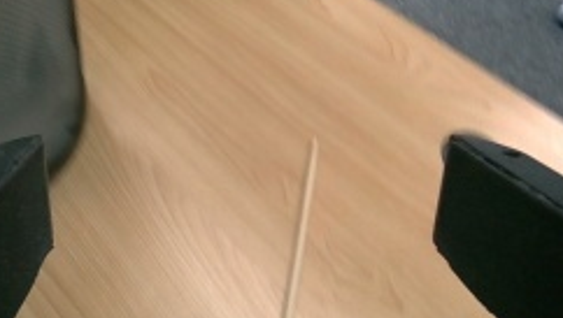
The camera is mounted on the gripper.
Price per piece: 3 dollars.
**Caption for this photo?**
A thin, pale stick on a wood-grain surface

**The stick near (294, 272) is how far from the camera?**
34.0cm

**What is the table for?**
It gives a flat surface to put things on or work at.

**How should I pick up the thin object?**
Grip it gently across its middle.

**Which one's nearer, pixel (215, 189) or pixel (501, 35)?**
Pixel (215, 189)

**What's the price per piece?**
3 dollars

